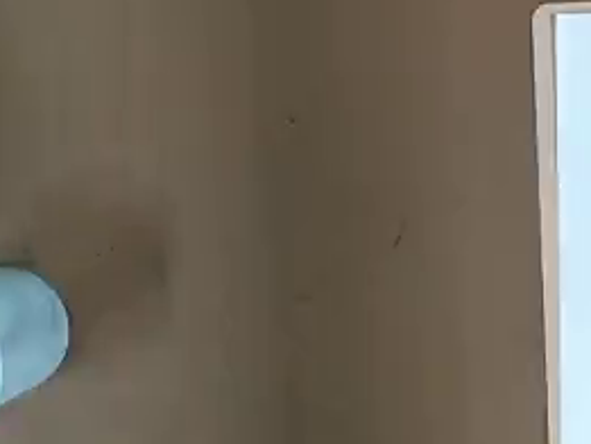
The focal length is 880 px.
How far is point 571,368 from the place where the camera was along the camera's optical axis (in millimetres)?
552

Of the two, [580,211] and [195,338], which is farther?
[195,338]

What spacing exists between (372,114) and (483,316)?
0.485 ft

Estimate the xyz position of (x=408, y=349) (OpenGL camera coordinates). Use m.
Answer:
(0.074, -0.083, -0.567)

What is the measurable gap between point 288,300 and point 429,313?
0.298 ft

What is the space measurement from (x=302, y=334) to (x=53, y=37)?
9.76 inches

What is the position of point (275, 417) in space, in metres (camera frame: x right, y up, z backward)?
(-0.011, -0.127, -0.584)

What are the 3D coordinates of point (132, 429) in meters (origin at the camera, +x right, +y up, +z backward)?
(-0.104, -0.135, -0.599)

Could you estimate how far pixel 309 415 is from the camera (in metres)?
0.581

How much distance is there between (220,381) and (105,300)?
0.091m

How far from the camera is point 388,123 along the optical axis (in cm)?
55.6

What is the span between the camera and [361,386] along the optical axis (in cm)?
57.4

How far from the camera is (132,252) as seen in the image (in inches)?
23.14

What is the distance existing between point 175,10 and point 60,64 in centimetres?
8.2

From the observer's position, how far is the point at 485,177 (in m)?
0.549

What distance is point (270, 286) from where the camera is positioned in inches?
22.70

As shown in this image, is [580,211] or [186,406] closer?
[580,211]

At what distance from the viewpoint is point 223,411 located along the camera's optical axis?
0.589 meters

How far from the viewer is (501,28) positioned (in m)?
0.539

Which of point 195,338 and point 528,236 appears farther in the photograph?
point 195,338

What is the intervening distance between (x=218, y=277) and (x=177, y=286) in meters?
0.027
